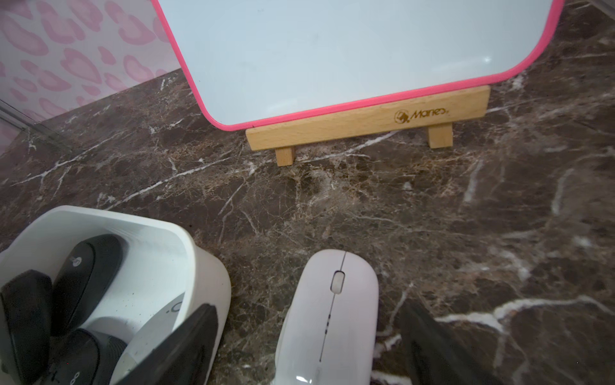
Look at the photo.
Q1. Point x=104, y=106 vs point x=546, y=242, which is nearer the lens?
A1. Point x=546, y=242.

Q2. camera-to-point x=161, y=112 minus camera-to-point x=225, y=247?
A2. 17.4 centimetres.

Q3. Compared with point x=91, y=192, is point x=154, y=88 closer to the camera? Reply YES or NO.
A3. NO.

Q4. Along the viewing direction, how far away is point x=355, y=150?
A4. 23.1 centimetres.

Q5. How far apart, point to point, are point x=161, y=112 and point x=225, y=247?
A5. 31.8 centimetres.

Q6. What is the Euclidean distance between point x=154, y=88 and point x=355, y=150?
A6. 46.4 centimetres.

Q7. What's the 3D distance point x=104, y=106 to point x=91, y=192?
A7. 26.0 centimetres.

